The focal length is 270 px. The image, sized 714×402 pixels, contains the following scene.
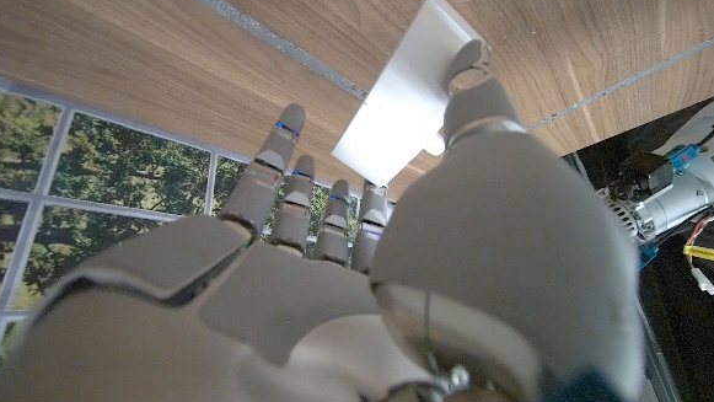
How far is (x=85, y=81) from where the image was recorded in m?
0.364

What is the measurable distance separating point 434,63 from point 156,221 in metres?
0.466

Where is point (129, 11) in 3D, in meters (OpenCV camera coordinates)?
(-0.249, -0.191, 0.298)

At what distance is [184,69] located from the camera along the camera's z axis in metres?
0.367

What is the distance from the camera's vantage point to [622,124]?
0.629m

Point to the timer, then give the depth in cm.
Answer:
(401, 111), 14.0 cm

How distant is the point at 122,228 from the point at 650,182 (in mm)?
607

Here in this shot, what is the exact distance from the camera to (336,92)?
1.440ft

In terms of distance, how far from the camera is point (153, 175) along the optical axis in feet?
1.434

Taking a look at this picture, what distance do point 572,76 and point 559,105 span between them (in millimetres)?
73

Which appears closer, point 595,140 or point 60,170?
point 60,170

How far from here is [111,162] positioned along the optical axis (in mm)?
403

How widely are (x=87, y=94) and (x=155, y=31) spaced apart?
6.37 inches

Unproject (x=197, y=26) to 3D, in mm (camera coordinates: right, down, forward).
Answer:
(-187, -189, 321)

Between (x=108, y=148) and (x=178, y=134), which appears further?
(x=178, y=134)

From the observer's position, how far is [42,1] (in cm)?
27.9

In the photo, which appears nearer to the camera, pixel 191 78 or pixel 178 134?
pixel 191 78

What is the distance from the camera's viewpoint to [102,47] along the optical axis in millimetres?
328
